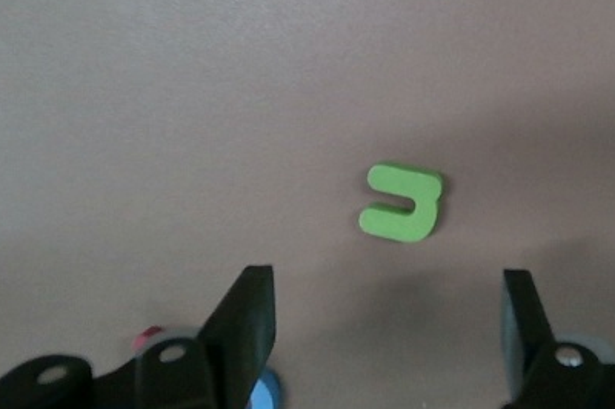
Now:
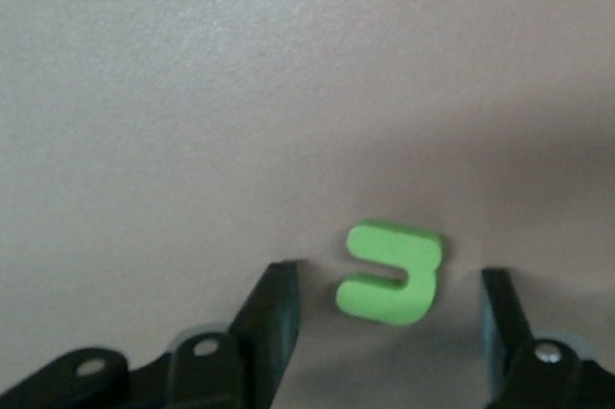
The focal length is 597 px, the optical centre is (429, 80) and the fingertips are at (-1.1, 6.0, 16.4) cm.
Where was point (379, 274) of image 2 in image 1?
[392, 203]
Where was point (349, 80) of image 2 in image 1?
[369, 51]
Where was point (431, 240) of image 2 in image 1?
[434, 177]
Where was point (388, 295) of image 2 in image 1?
[399, 220]
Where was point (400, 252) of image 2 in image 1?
[409, 186]
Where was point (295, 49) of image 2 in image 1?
[326, 27]
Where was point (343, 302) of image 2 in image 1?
[364, 224]
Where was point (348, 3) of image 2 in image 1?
out of view
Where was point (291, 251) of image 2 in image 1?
[321, 187]
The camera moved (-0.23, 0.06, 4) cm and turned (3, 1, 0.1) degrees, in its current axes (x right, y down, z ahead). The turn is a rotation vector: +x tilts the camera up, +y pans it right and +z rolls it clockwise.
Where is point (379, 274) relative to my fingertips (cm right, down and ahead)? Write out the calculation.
In image 1: (392, 203)
Lens distortion: small
Corrected for the turn = (392, 203) rotated by (-3, -1, -0.1) degrees = (381, 236)
Parallax in y = 236 - 274 = -38 px
Pixels from centre = 236 - 80 = 156 px
Depth = (focal length * move down - pixels from centre * move ahead) / parallax = (597 * 0.06 - 156 * 4) / (-38) = (35.82 - 624) / (-38) = -588.18 / (-38) = 15.5 cm
Right of the camera = (x - centre x) * depth / focal length = (379 - 429) * 15.5 / 597 = -1.3 cm
Down from the camera = (y - centre y) * depth / focal length = (274 - 80) * 15.5 / 597 = 5.0 cm
Offset = (right, down, depth) - fingertips = (-1.3, 5.0, 15.5) - (-1.1, 6.0, 16.4) = (-0.2, -1.0, -0.9) cm
Between the fingers? maybe
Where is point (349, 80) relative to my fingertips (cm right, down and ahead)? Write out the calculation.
In image 1: (369, 51)
Lens distortion: small, but there's too little parallax to triangulate reliably
Depth by eye ≈ 15.8 cm
Right of the camera = (x - centre x) * depth / focal length = (349 - 429) * 15.8 / 597 = -2.1 cm
Down from the camera = (y - centre y) * depth / focal length = (80 - 80) * 15.8 / 597 = 0.0 cm
Offset = (right, down, depth) - fingertips = (-2.1, 0.0, 15.8) - (-1.1, 6.0, 16.4) = (-1.0, -6.0, -0.6) cm
Between the fingers? no
